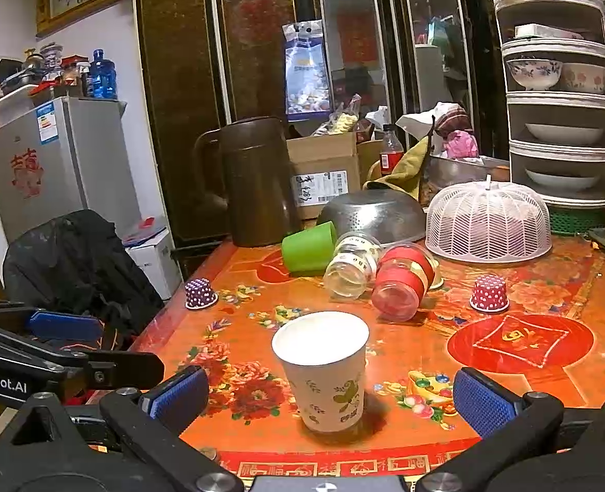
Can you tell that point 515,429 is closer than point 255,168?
Yes

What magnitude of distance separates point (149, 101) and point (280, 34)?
54.6cm

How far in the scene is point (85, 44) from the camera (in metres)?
1.719

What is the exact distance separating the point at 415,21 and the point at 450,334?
1259 mm

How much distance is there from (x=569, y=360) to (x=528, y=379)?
56 millimetres

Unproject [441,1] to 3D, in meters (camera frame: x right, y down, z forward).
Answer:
(0.491, -0.926, 1.158)

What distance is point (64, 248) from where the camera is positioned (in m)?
1.127

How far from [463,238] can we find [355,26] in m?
1.042

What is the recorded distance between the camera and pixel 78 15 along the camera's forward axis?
5.434 ft

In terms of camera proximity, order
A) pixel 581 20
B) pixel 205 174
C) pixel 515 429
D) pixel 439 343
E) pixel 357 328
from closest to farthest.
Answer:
pixel 515 429
pixel 357 328
pixel 439 343
pixel 581 20
pixel 205 174

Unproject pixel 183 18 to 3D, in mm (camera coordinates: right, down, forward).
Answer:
(-458, -861, 1221)

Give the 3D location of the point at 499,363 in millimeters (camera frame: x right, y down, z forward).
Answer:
(190, 112, 326)

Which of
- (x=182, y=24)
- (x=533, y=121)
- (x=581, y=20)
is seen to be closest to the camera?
(x=581, y=20)

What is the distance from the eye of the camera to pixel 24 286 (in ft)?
3.309

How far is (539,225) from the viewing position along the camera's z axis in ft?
1.691

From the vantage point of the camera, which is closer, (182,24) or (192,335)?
(192,335)

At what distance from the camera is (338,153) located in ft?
2.897

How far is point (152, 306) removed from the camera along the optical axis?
1222 mm

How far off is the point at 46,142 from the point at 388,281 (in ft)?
4.992

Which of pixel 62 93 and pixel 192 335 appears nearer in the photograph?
pixel 192 335

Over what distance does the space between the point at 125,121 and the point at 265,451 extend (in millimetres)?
2029

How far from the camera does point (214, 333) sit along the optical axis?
47.3 centimetres

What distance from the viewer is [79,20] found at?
66.91 inches
